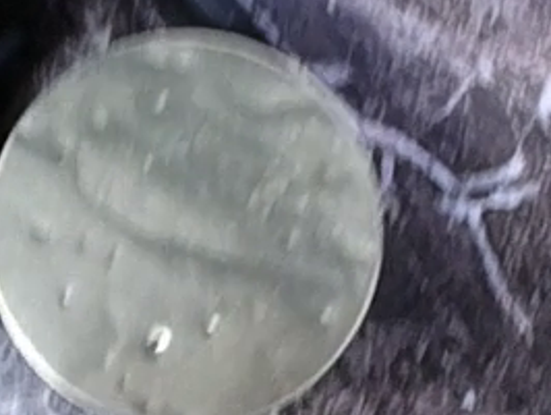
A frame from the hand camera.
Between the surface at 154,345 and the surface at 3,19, the nearer to the camera turns out to be the surface at 154,345.
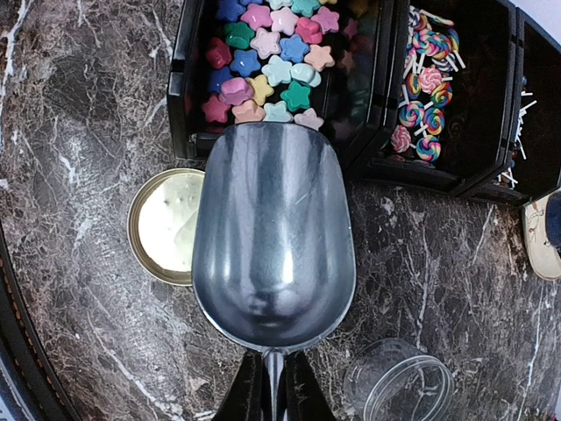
Between the surface at 226,209 and the surface at 170,319, the nearer to the camera turns out to be the surface at 226,209.
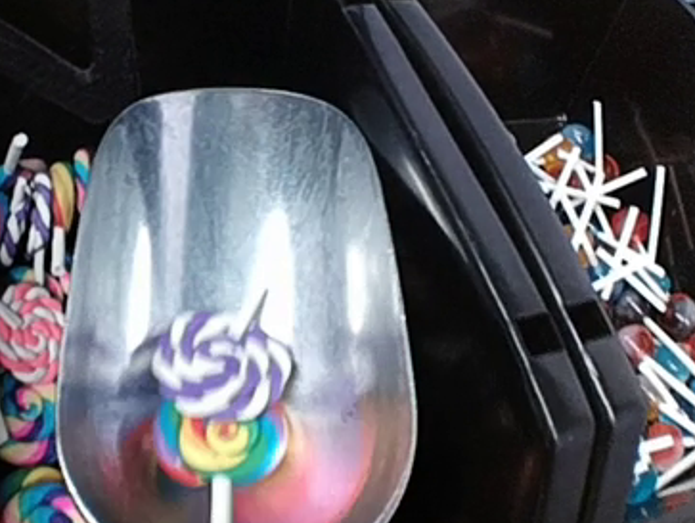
Between the metal scoop at 240,305 and the black tray at 537,403, the nearer to the camera turns out to be the black tray.
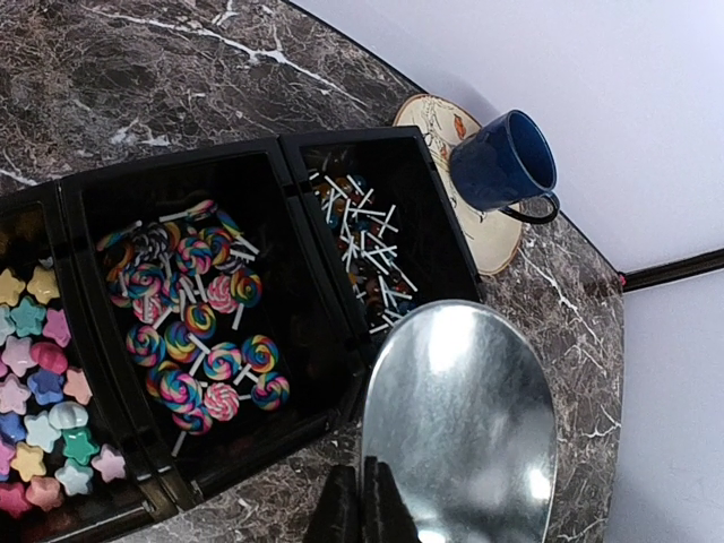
Between the metal scoop at 458,429 and the surface at 114,111, the nearer to the camera turns out to be the metal scoop at 458,429.
